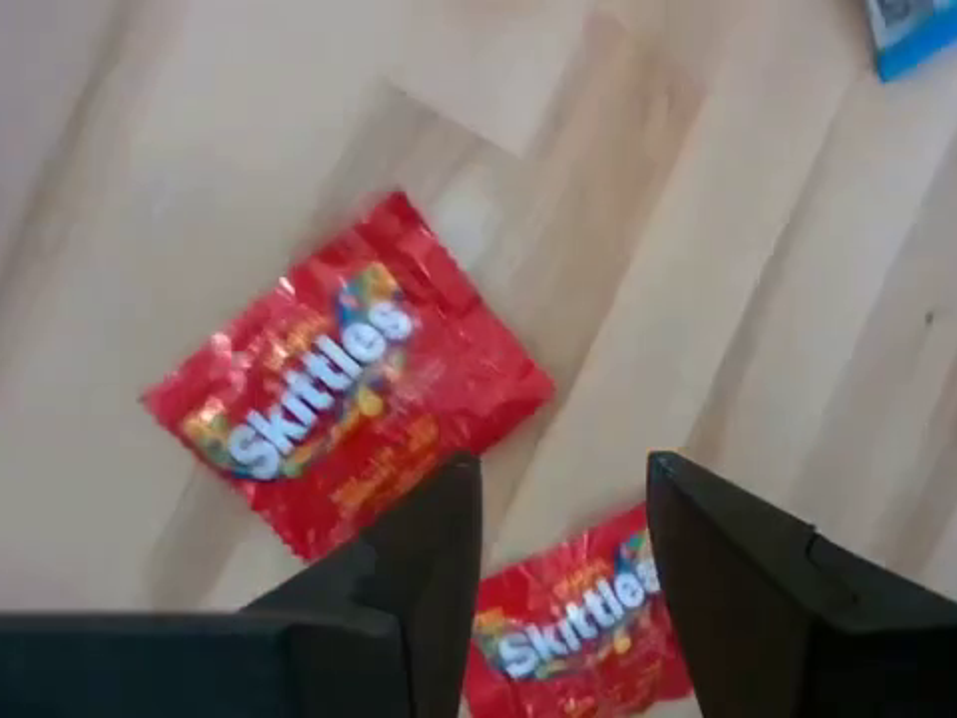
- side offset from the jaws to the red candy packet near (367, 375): Left 4.7 cm
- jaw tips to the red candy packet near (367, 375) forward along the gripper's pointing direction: 5.9 cm
